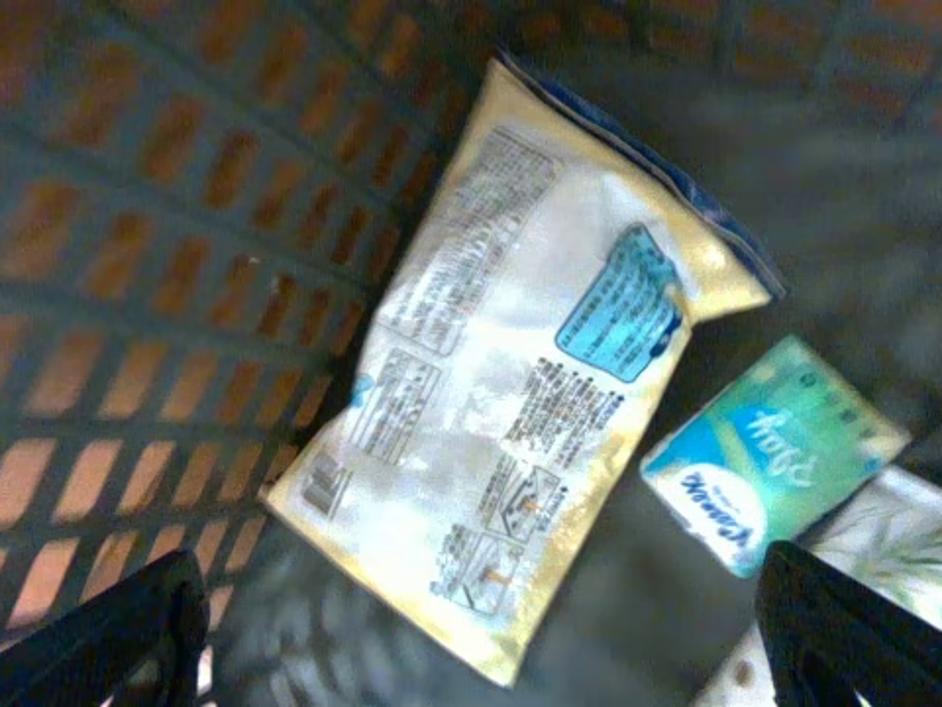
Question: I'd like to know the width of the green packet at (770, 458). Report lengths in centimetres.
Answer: about 5.3 centimetres

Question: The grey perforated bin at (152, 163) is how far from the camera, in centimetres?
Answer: about 17.7 centimetres

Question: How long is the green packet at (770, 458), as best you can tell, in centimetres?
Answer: about 7.6 centimetres

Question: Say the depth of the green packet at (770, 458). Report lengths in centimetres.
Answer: about 22.6 centimetres

